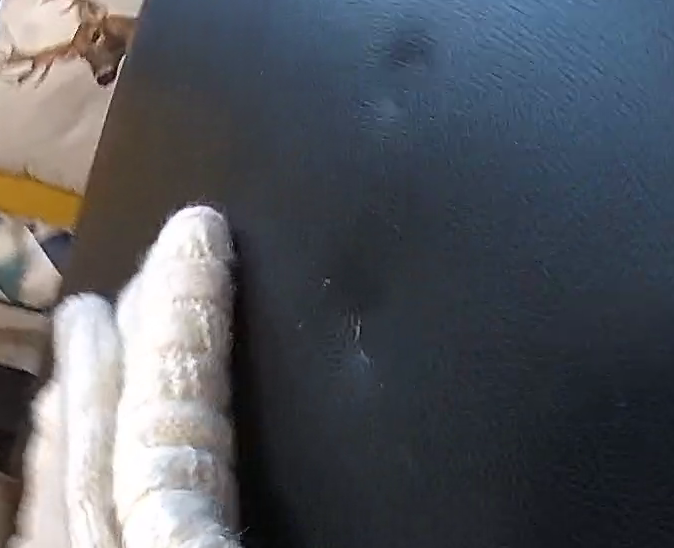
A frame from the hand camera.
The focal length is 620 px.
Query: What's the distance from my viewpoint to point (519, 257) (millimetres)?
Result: 97
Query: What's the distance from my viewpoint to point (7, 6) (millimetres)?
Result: 698
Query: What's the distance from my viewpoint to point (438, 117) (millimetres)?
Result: 119
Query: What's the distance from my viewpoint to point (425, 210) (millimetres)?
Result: 118
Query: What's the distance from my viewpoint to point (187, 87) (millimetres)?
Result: 252
